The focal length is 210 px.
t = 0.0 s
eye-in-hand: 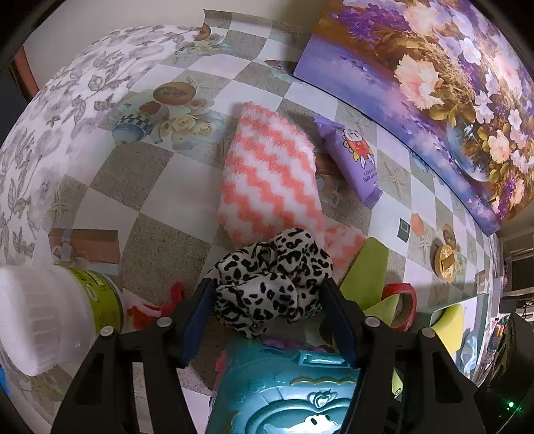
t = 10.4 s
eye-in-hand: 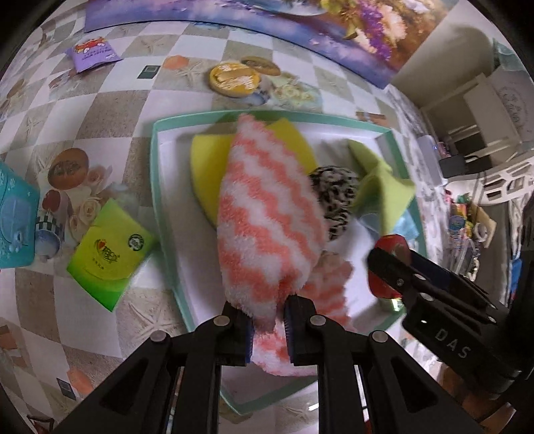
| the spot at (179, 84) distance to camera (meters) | 0.155 |
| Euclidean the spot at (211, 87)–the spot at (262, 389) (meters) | 0.289 |
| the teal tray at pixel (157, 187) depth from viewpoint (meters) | 0.123 |
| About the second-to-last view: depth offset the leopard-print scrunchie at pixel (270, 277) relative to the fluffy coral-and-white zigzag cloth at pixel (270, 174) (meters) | -0.029 |
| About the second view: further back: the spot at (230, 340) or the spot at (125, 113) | spot at (125, 113) |
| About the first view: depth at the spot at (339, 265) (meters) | 0.136 |
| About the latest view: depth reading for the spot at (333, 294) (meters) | 0.135 |
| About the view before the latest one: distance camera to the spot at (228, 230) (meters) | 0.133 |
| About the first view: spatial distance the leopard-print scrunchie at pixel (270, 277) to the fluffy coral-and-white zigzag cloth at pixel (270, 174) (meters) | 0.067 |
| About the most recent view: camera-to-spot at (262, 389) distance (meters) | 0.138 |
